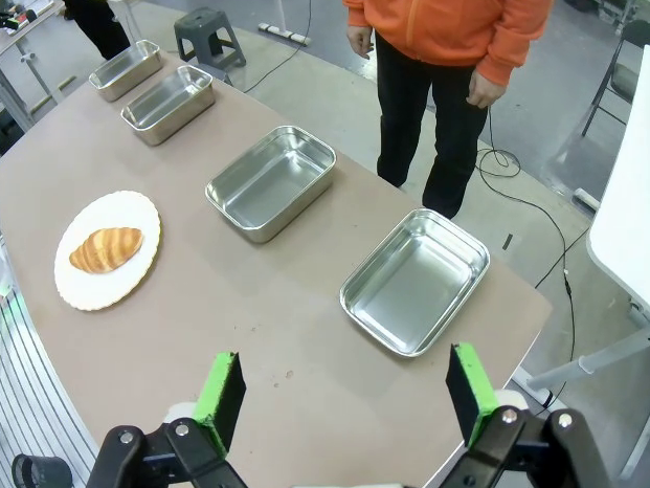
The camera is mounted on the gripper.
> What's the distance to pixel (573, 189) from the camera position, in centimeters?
It's 162.8 centimeters away.
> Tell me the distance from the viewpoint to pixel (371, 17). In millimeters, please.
800 millimeters, roughly.
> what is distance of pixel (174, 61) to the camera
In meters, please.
It's roughly 0.828 meters from the lens.
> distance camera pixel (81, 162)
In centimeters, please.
Estimated at 68.7 centimeters.
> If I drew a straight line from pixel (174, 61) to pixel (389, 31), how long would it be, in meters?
My estimate is 0.534 meters.
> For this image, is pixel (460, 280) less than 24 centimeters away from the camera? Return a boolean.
false
